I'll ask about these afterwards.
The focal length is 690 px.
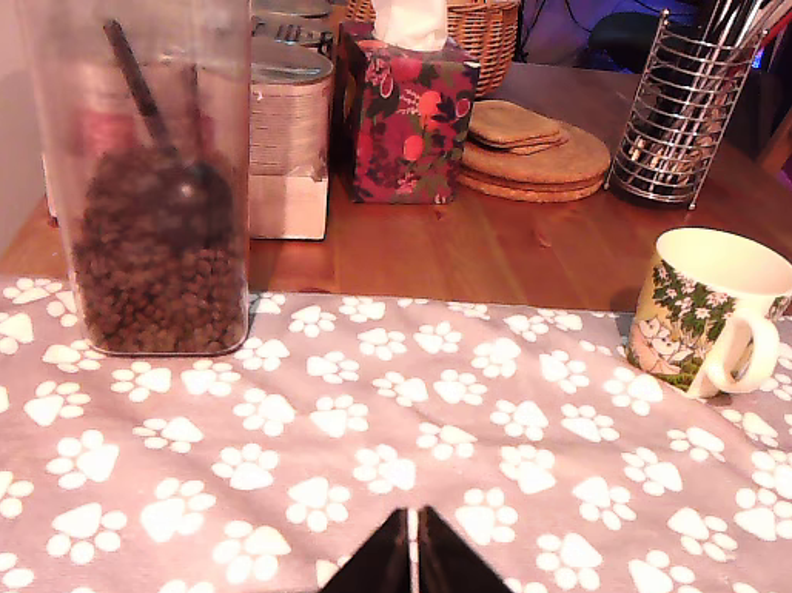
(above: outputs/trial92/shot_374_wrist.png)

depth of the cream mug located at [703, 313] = 15.8 inches
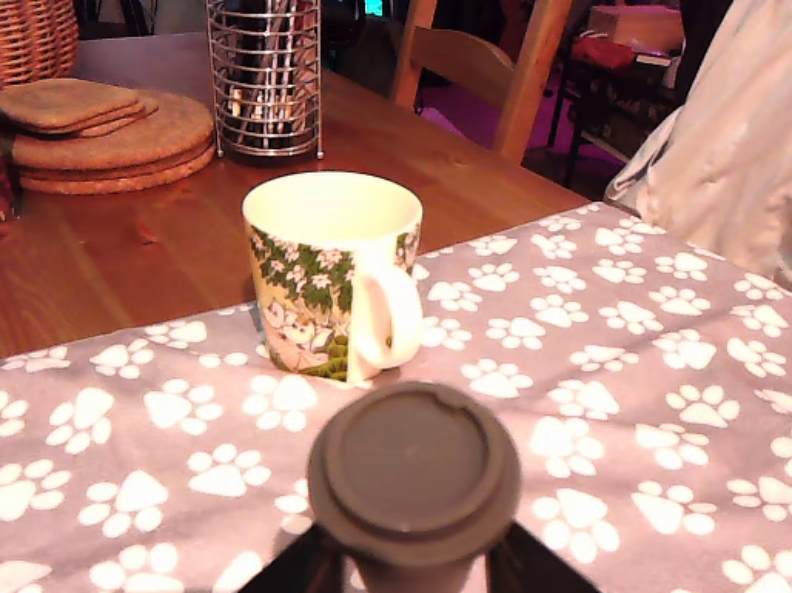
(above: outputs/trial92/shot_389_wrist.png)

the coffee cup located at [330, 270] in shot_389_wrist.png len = 4.2 inches
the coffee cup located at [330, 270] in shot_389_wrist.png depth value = 11.8 inches
